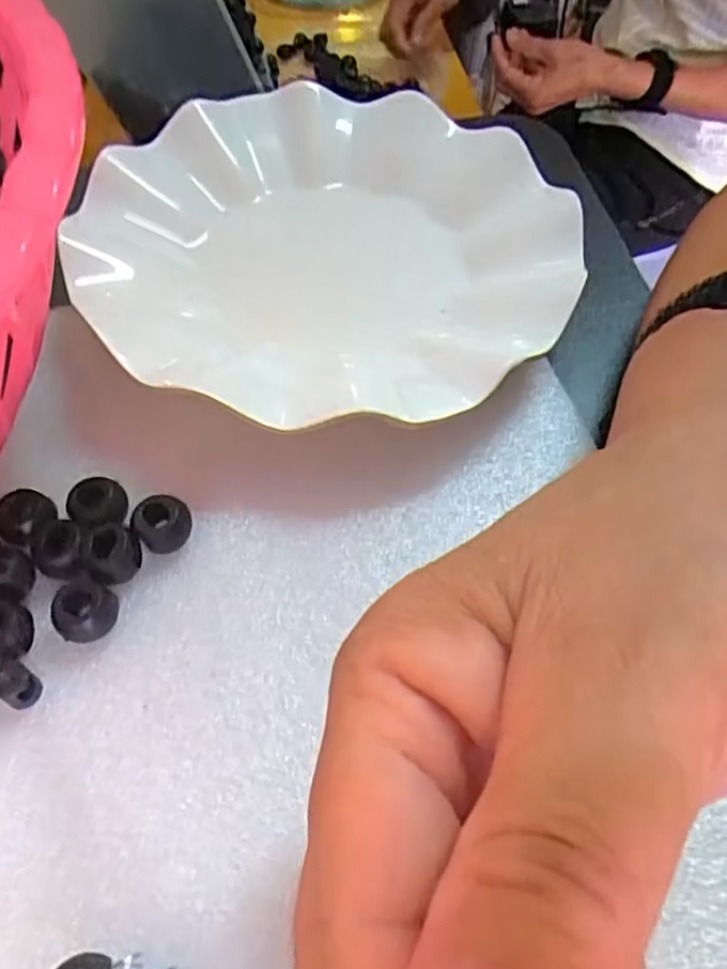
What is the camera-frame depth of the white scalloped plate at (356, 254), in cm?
29.1
